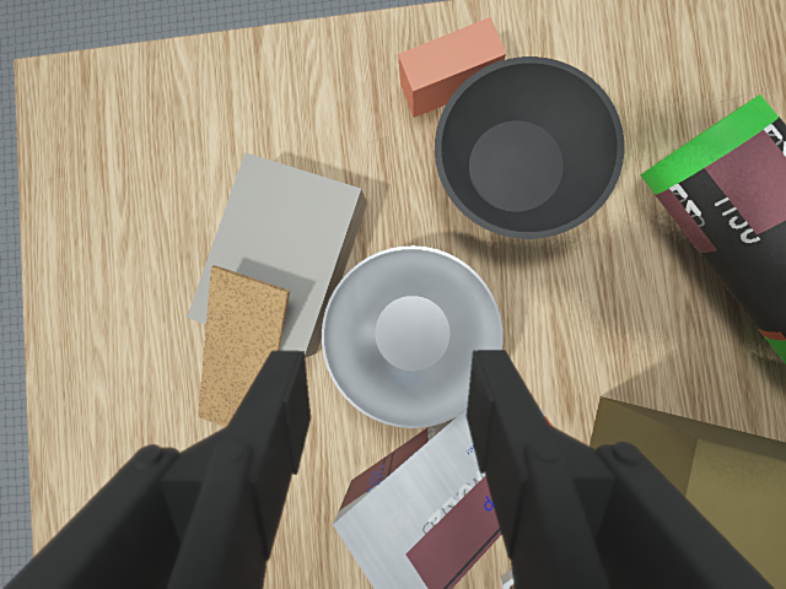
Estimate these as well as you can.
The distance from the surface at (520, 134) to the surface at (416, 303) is 13 cm.
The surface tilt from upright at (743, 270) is 17°.
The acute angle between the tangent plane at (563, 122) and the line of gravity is 37°.
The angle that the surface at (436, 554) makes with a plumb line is 65°.
